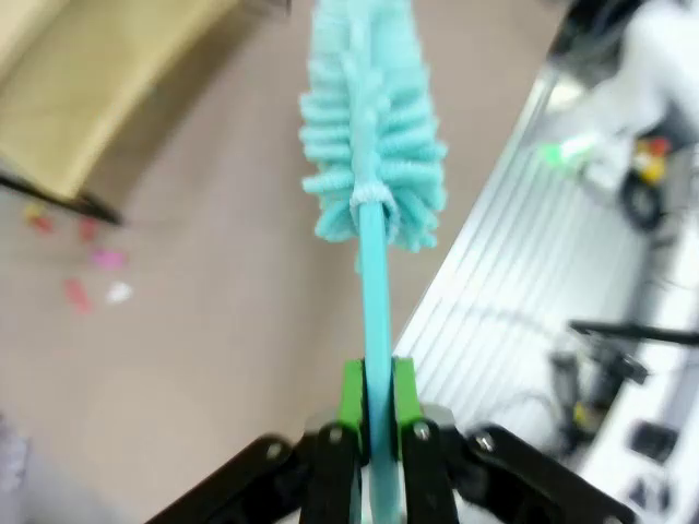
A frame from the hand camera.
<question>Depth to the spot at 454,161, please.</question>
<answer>21.3 inches</answer>
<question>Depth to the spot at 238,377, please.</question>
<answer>19.0 inches</answer>
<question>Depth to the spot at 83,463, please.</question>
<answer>17.4 inches</answer>
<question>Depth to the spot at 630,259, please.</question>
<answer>29.7 inches</answer>
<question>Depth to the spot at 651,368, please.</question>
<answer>24.8 inches</answer>
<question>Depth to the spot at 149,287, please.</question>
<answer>18.4 inches</answer>
